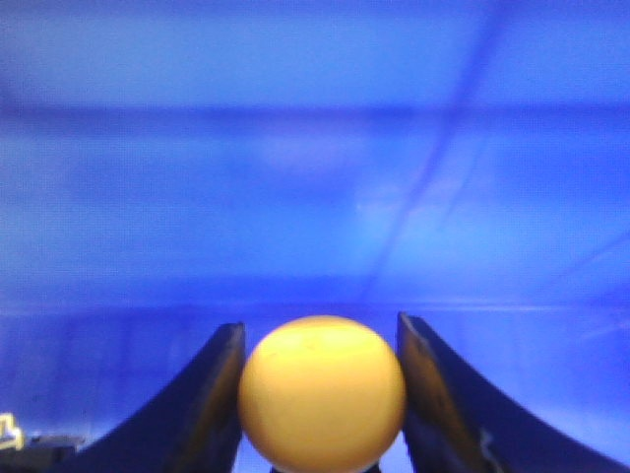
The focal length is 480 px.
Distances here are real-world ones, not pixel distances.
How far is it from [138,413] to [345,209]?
0.067m

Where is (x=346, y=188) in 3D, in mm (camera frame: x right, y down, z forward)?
(8, -9, 113)

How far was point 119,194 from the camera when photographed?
11.2 cm

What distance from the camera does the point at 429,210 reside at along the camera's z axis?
0.125 meters

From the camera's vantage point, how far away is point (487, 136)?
0.097 m

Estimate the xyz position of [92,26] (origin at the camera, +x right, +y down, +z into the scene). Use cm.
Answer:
(-3.2, -2.9, 7.0)

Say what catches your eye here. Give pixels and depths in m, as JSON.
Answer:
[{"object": "yellow button", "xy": [322, 395], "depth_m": 0.104}]

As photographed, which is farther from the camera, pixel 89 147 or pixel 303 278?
pixel 303 278

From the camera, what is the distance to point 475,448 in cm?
6.6

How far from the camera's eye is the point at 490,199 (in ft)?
0.399

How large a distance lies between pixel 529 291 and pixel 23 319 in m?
0.198

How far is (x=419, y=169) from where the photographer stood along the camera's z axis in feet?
0.351

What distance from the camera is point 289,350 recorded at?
0.110 m

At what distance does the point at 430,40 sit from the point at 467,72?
1.0 centimetres

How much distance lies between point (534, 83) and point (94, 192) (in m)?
0.094

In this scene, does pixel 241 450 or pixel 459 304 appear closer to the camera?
pixel 241 450

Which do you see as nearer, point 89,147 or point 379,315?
point 89,147

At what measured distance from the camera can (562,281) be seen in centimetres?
18.3
